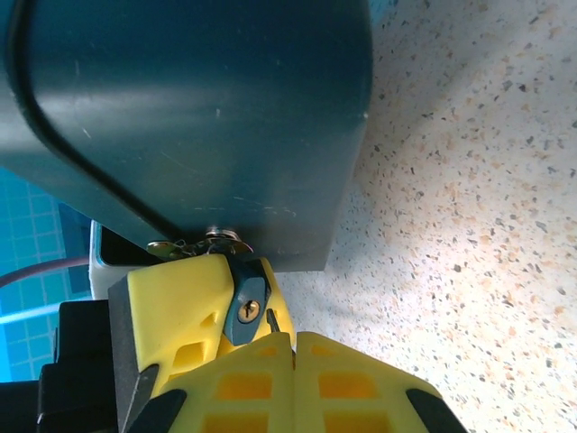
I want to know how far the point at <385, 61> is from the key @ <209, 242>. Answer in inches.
The Euclidean distance from the point at <385, 61> to the key @ <209, 242> measures 4.8 in.
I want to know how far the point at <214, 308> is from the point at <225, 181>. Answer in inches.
The Euclidean distance from the point at <214, 308> to the point at <225, 181> measures 1.8 in.
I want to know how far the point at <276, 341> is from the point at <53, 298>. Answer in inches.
The Euclidean distance from the point at <276, 341> to the point at <53, 298> measures 28.2 in.
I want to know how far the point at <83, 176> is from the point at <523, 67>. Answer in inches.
The Euclidean distance from the point at <83, 176> to the point at <523, 67> measures 5.0 in.
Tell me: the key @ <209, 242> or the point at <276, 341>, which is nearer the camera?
The key @ <209, 242> and the point at <276, 341> differ in depth, and the closer of them is the point at <276, 341>.
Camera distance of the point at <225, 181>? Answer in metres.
The point at <225, 181> is at a depth of 0.080 m.
